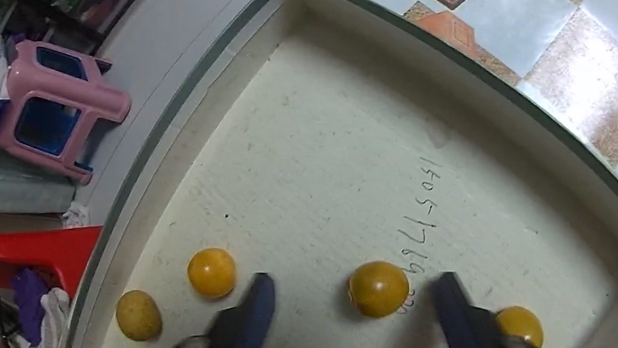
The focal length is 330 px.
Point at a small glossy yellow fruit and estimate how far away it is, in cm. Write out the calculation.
Pixel: (378, 286)
Edges: (355, 305), (402, 270)
Apparent span = sqrt((402 - 355)^2 + (305 - 270)^2) = 59 px
True span: about 2.1 cm
Distance = focal length * true span / apparent span = 330 * 2.1 / 59 = 11.7 cm
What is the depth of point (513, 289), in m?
0.120
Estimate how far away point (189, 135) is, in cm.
14.0
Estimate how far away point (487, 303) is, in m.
0.122
